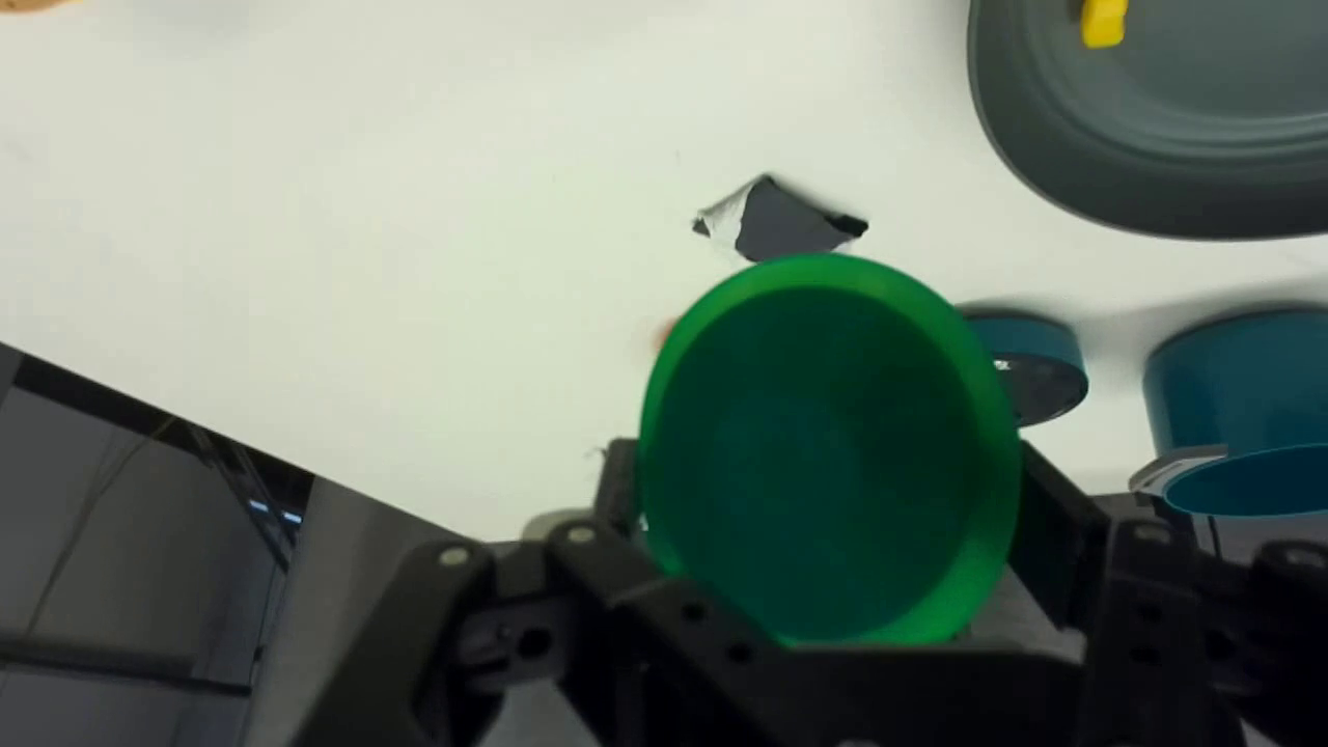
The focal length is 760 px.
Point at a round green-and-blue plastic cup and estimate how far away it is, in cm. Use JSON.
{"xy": [827, 449], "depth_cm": 17.0}
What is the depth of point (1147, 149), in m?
0.301
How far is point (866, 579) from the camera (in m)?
0.159
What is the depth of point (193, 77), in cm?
31.9
